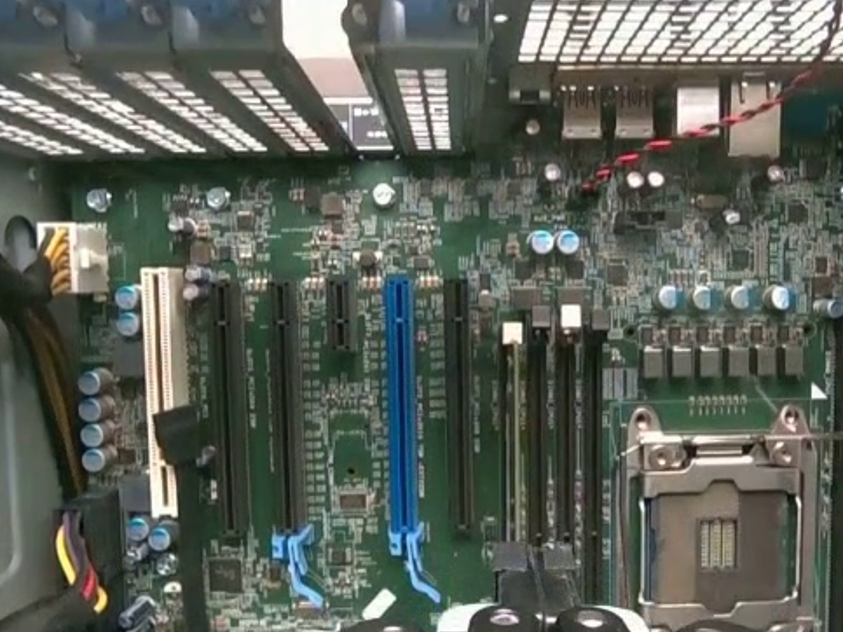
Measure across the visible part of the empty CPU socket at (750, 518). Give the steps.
True size ≈ 6.6 cm
Endpoints: (644, 518), (815, 518)
Size in the image = 815 − 644 = 171 px
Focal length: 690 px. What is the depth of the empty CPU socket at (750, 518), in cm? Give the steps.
Distance = focal length × true size / size in the image = 690 × 6.6 / 171 = 26.6 cm
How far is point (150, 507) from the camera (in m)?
0.236
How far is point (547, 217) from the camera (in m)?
0.249
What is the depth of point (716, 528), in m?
0.256
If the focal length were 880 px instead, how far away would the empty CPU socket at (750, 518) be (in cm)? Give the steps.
Distance = focal length × true size / size in the image = 880 × 6.6 / 171 = 34.0 cm
